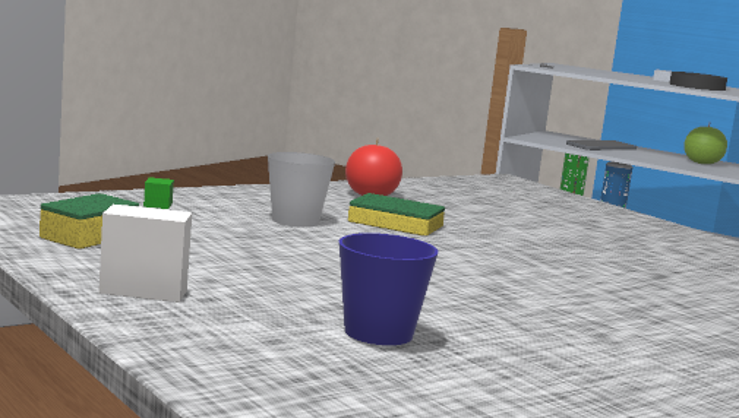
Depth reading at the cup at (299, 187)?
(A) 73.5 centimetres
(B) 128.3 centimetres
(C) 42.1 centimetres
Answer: (B) 128.3 centimetres
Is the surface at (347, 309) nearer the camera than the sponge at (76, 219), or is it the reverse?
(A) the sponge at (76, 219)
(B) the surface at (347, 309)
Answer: (B) the surface at (347, 309)
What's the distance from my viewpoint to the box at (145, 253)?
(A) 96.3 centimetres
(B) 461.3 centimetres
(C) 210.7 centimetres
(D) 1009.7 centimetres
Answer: (A) 96.3 centimetres
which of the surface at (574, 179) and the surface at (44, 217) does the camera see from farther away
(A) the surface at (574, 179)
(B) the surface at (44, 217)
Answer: (A) the surface at (574, 179)
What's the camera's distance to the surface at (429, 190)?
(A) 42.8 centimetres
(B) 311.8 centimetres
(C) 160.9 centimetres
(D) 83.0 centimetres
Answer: (C) 160.9 centimetres
